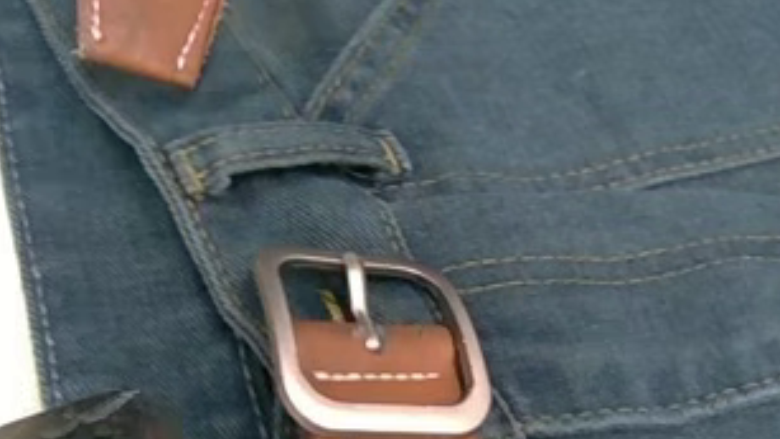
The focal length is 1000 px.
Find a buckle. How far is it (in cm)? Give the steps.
Location: (321, 414)
Endpoints: (273, 341), (479, 346)
Size in the image = sqrt((479 - 273)^2 + (346 - 341)^2) = 206 px
Physical size: about 3.2 cm
Depth = focal length * physical size / size in the image = 1000 * 3.2 / 206 = 15.5 cm
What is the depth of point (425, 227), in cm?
19.5
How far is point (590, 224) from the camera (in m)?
0.206
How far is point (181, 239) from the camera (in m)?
0.175
